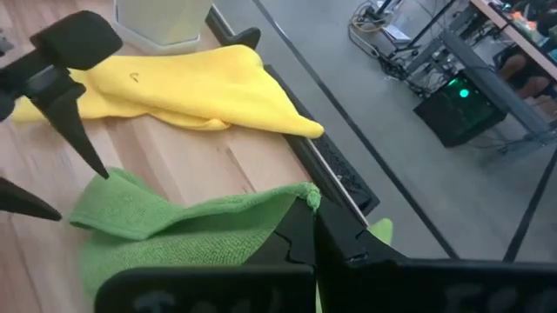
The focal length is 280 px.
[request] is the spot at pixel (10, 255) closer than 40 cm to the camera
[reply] yep
